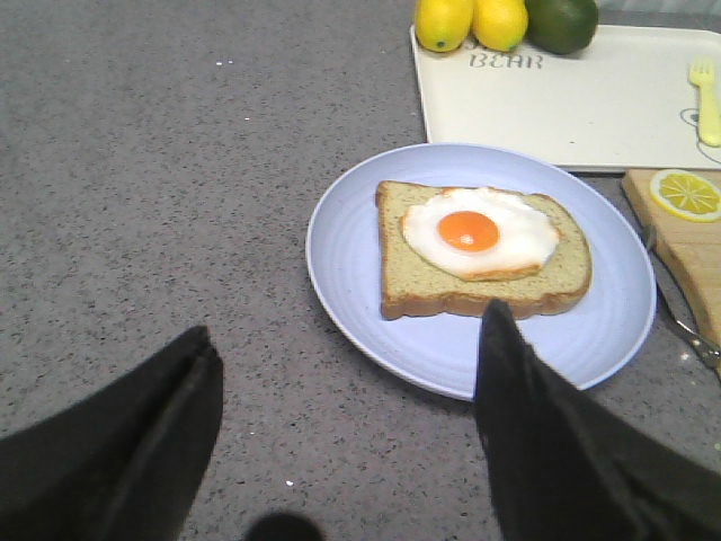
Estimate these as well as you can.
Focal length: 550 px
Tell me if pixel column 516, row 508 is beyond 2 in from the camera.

yes

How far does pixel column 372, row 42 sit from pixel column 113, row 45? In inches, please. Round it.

11 in

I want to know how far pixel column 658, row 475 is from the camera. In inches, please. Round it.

3 in

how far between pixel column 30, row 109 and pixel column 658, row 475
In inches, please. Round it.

22 in

